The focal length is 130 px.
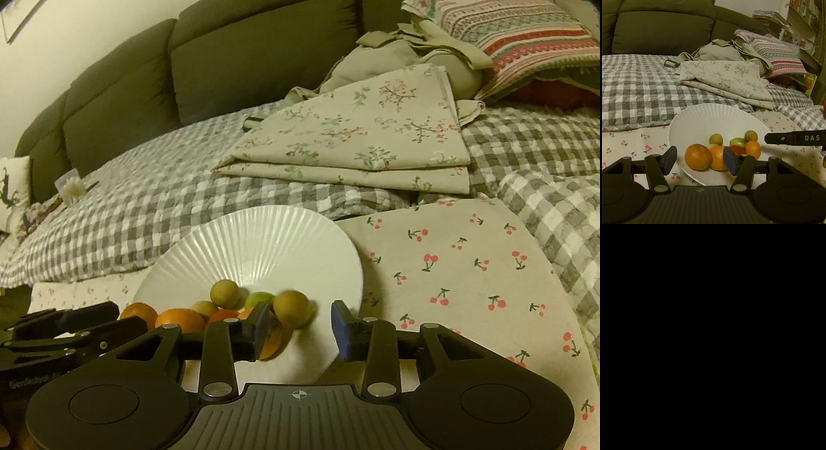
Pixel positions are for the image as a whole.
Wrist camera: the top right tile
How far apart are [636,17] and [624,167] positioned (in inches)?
31.57

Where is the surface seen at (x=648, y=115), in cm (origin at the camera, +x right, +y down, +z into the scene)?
(-12.9, 0.6, 24.6)

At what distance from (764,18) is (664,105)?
3.862 feet

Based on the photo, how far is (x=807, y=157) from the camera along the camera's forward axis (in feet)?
0.892

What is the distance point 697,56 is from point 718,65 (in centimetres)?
17.4

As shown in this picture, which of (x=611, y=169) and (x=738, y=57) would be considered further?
(x=738, y=57)

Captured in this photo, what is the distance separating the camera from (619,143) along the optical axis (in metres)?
0.194

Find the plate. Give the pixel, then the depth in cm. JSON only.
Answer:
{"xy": [702, 119], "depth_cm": 28.2}

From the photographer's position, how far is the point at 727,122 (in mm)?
301

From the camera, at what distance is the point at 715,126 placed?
28.9 centimetres

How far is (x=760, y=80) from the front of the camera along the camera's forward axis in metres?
0.488

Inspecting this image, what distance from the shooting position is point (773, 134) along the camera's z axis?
20.4 cm

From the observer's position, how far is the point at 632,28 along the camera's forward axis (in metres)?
0.520

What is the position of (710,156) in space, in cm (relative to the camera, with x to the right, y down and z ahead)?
(-0.4, 6.1, 17.5)

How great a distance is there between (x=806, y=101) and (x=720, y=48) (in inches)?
21.30

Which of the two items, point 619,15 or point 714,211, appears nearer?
point 714,211

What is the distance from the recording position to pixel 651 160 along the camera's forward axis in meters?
0.085

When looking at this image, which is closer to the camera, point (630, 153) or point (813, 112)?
point (630, 153)
